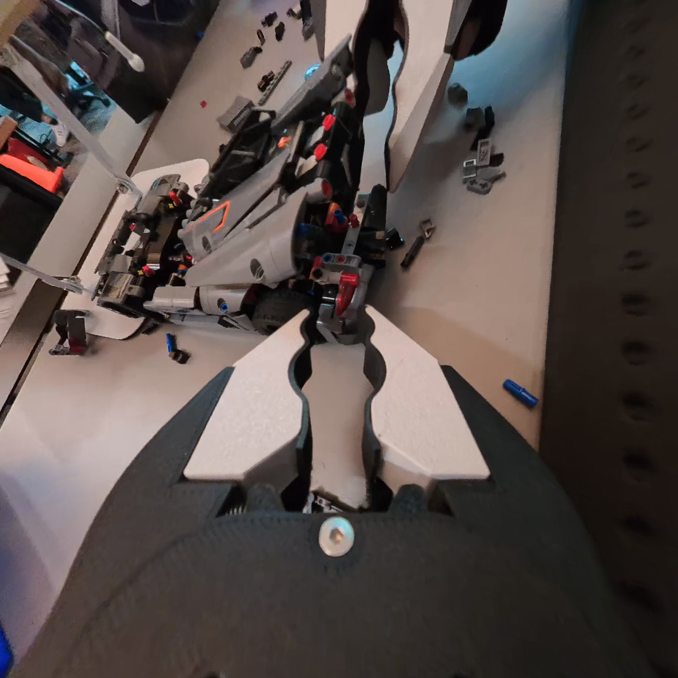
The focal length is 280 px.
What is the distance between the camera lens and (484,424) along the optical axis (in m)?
0.074

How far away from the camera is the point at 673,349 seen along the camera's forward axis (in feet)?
0.362

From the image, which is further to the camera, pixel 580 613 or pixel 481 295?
pixel 481 295

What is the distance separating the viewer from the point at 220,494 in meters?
0.059

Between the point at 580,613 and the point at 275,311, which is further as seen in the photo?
the point at 275,311

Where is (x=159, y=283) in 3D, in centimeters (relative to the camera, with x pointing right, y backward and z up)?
(-14.7, -23.3, 4.6)

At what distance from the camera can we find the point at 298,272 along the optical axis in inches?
4.65

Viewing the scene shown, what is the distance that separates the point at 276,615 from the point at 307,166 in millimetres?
138

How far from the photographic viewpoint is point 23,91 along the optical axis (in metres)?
2.633

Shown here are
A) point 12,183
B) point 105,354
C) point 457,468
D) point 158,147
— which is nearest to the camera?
point 457,468

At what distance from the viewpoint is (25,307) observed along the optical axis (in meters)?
0.396

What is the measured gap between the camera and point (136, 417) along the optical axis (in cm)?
24.2

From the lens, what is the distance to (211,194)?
0.506ft

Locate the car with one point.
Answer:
[256,235]

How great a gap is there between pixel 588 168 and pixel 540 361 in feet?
0.345

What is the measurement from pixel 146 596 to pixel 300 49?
18.85 inches

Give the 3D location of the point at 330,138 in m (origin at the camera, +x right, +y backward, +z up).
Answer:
(-0.003, -0.117, 0.082)

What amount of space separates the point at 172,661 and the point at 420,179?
9.77 inches
